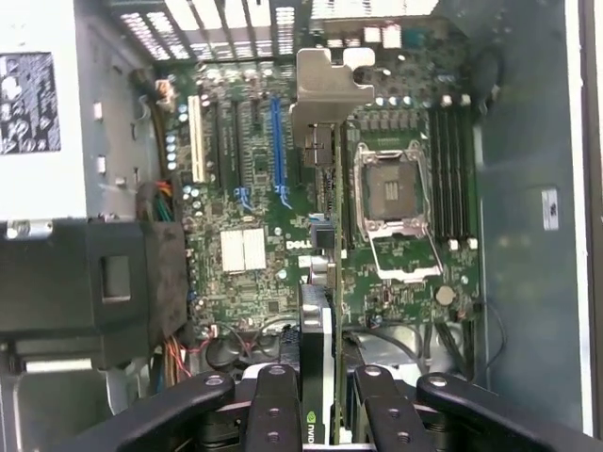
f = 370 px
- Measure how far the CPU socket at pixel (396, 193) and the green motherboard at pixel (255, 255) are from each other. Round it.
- About 16 cm.
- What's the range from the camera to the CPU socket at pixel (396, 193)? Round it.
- About 39 cm.
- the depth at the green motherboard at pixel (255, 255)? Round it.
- About 38 cm.
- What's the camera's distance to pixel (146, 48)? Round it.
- About 34 cm.
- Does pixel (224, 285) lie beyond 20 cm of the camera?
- Yes.
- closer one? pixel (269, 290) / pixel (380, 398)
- Pixel (380, 398).
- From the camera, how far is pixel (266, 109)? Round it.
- About 38 cm.
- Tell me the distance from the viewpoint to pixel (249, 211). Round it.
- About 38 cm.
